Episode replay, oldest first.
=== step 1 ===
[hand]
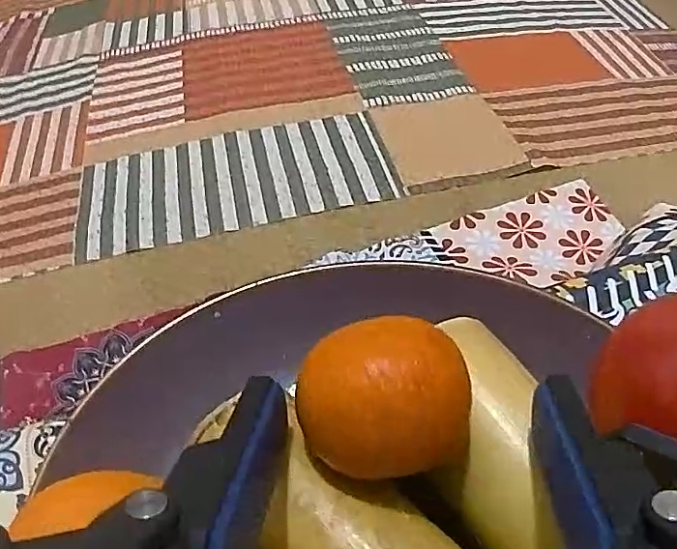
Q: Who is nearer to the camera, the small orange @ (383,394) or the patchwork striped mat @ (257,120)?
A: The small orange is nearer the lens.
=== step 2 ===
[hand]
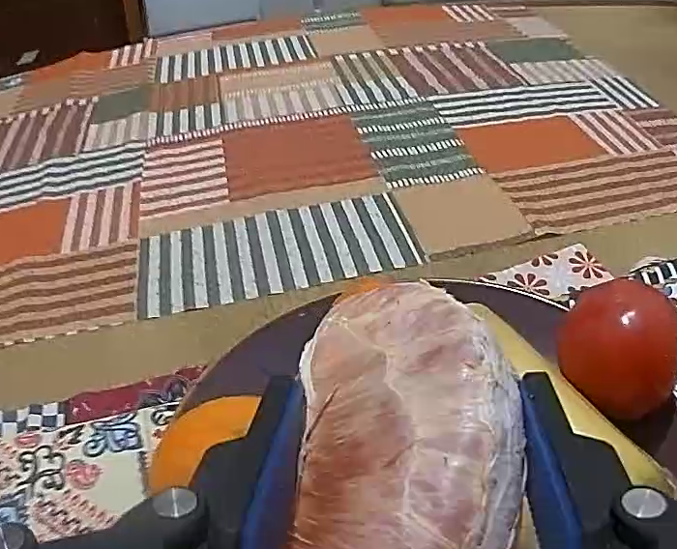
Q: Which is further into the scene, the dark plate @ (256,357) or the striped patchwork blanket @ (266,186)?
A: Probably the striped patchwork blanket.
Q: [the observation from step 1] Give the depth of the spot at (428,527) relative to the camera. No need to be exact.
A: 5 in or so.
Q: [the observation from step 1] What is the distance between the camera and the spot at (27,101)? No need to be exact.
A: It's roughly 25 in from the lens.
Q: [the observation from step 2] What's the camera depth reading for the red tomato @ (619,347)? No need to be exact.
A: 7 in, roughly.
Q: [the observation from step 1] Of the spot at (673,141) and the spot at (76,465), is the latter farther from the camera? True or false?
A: false
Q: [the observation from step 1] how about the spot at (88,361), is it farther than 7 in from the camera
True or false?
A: true
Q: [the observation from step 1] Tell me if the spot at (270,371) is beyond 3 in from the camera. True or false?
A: true
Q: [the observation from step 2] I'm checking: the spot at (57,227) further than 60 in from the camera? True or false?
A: false
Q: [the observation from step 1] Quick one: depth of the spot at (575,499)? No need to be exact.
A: It's about 3 in away.
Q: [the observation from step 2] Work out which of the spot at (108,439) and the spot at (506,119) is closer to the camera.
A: Should be the spot at (108,439).
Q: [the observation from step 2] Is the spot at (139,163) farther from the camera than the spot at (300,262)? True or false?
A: true
